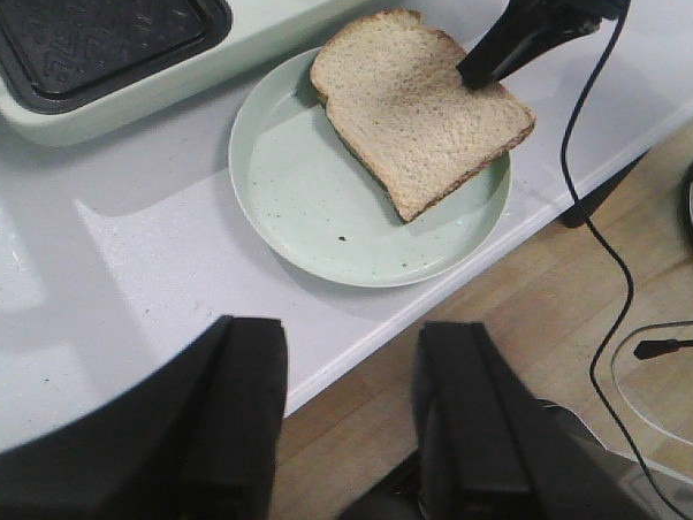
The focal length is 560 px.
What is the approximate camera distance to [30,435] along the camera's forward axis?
0.312 m

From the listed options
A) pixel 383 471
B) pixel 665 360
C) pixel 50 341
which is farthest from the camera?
pixel 665 360

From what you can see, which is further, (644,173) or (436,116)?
(644,173)

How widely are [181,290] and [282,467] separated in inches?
30.91

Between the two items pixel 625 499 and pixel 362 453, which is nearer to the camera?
pixel 625 499

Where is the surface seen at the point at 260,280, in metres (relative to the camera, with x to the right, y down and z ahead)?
(-0.053, 0.012, 0.353)

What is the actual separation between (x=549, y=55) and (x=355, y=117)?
174 mm

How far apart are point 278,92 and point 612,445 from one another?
1.041 meters

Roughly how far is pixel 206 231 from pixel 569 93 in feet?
0.940

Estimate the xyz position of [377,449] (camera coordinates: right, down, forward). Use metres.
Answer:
(0.057, 0.349, 1.068)

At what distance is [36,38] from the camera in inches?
13.11

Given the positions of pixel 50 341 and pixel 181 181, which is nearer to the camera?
pixel 50 341

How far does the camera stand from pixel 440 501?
84 millimetres

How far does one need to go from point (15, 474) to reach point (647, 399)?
4.258 ft

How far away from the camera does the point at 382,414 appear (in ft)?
3.575

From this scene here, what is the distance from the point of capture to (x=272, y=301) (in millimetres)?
348

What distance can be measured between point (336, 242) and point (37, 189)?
0.192 meters

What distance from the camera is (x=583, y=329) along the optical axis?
1200 millimetres

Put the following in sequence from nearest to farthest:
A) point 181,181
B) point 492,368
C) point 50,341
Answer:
point 492,368 → point 50,341 → point 181,181

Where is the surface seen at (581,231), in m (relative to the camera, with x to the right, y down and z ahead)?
(0.533, -0.064, 1.275)

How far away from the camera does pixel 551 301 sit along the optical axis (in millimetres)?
1214

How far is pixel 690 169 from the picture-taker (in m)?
1.345

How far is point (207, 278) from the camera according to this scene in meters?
0.350
